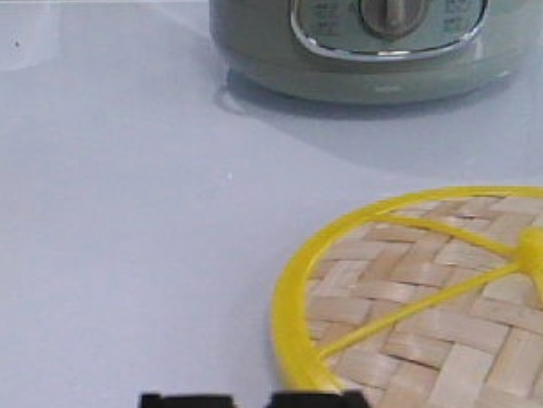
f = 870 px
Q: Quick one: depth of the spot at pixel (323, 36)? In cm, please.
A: The spot at pixel (323, 36) sits about 55.8 centimetres away.
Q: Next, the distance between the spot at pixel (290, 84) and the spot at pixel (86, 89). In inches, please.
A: Estimated: 6.7 inches.
